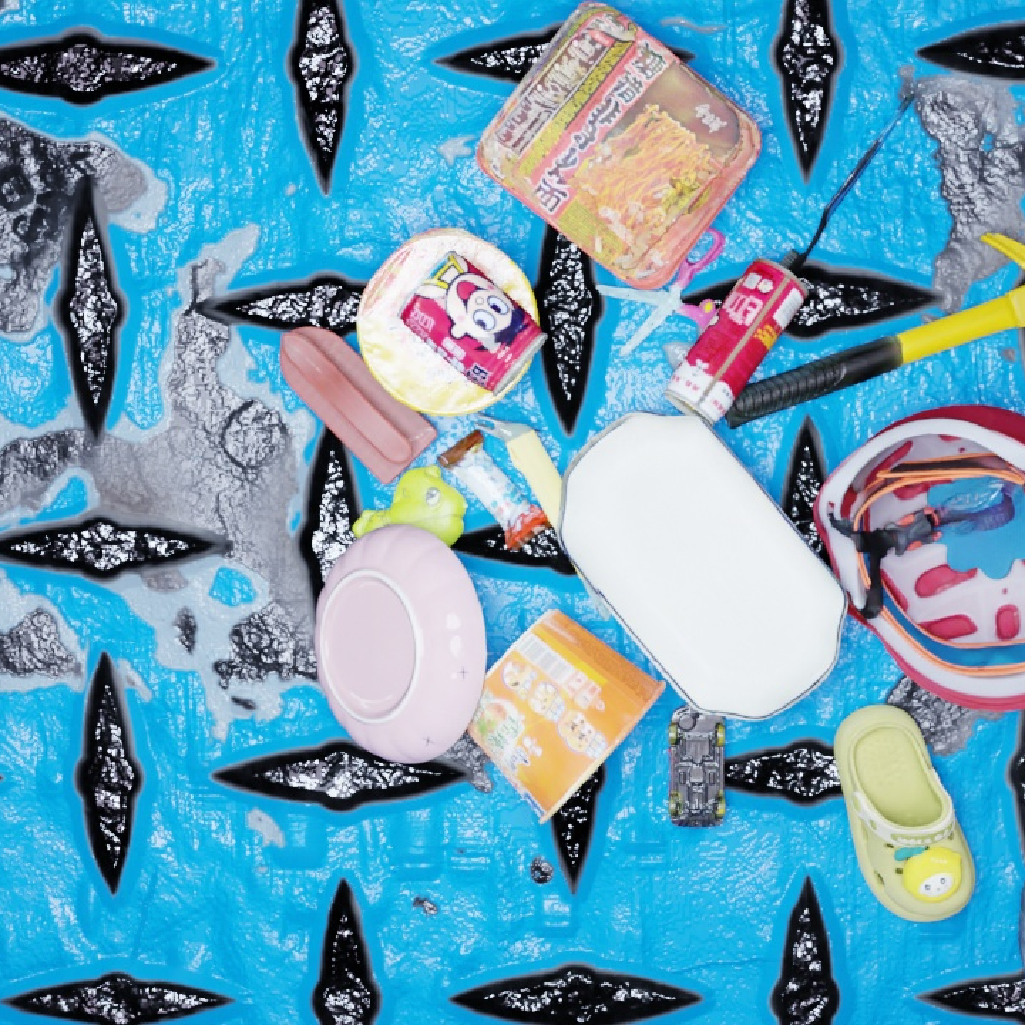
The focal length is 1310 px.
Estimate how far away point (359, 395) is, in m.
1.034
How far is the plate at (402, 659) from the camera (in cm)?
103.8
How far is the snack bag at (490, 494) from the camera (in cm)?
109.1
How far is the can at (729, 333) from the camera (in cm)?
104.9
